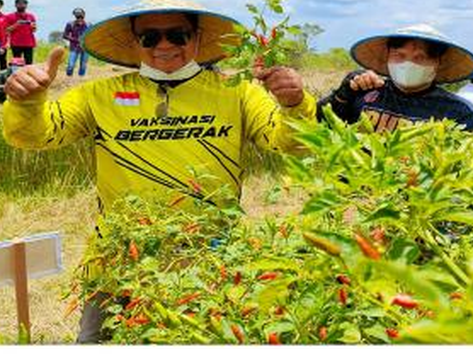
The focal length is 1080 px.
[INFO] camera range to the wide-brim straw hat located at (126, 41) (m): 3.3
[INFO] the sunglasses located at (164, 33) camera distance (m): 3.1
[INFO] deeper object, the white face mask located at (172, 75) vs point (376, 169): white face mask located at (172, 75)
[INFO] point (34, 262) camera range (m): 2.8
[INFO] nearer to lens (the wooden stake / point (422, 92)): wooden stake
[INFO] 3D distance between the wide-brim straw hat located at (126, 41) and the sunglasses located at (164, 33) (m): 0.3
